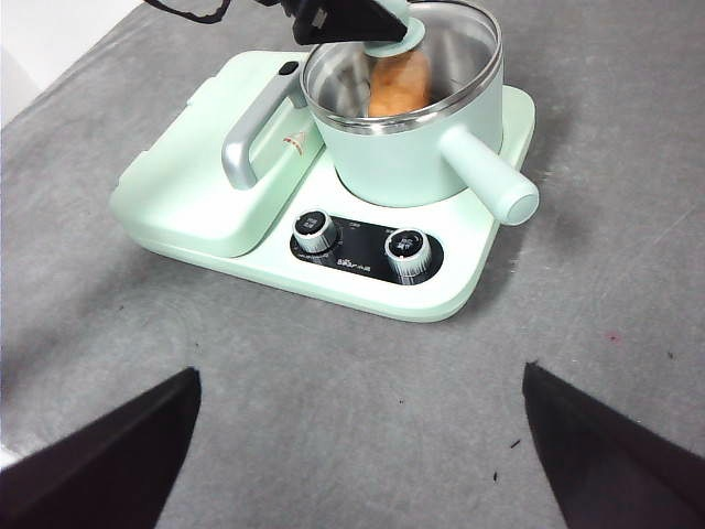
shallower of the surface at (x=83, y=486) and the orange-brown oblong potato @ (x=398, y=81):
The surface at (x=83, y=486)
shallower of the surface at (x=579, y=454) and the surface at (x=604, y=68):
The surface at (x=579, y=454)
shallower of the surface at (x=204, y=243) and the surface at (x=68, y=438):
The surface at (x=68, y=438)
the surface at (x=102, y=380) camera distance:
0.457 metres
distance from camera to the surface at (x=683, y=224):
0.403 metres
